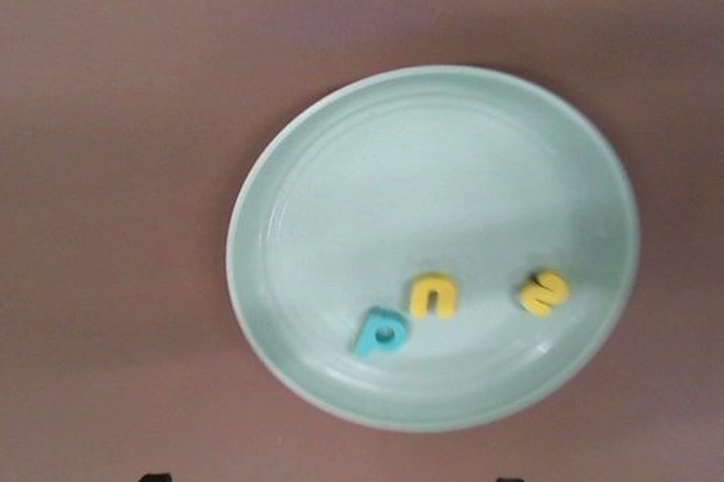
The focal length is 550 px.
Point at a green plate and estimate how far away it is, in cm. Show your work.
Pixel: (290, 175)
Opposite edges: (226, 249), (638, 249)
Span in pixels = 638 - 226 = 412 px
Actual span ≈ 19.4 cm
Distance from the camera = focal length * actual span / span in pixels = 550 * 19.4 / 412 = 25.9 cm
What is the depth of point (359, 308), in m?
0.302
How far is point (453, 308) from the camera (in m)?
0.302
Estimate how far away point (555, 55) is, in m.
0.238
